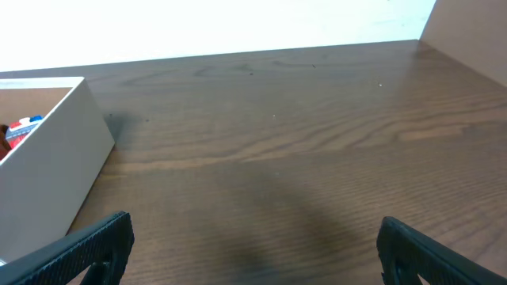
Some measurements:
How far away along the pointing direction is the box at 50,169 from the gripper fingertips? About 12.7 cm, forward only.
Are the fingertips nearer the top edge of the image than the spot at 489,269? Yes.
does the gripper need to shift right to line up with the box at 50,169 no
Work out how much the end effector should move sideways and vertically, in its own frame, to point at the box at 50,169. The gripper should go 18.3 cm to the left and 4.8 cm down.
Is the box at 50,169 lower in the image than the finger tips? No.
